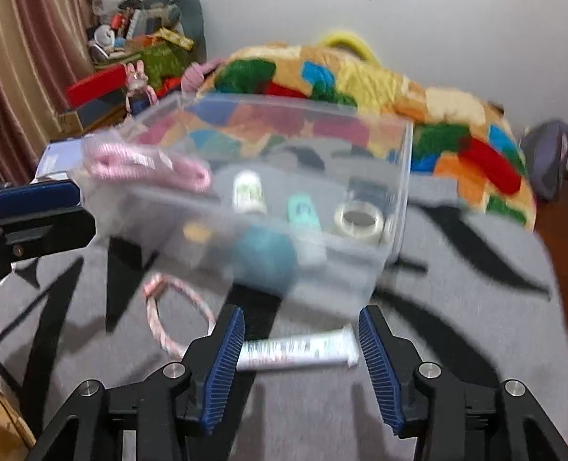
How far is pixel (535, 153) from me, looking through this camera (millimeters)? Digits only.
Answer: 1121
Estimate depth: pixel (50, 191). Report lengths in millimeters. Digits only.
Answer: 128
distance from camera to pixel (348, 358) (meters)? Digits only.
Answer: 0.162
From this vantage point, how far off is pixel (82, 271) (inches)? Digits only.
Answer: 8.9
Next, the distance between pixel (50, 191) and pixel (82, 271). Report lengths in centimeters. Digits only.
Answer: 12.4
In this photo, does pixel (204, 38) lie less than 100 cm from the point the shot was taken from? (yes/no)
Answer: no
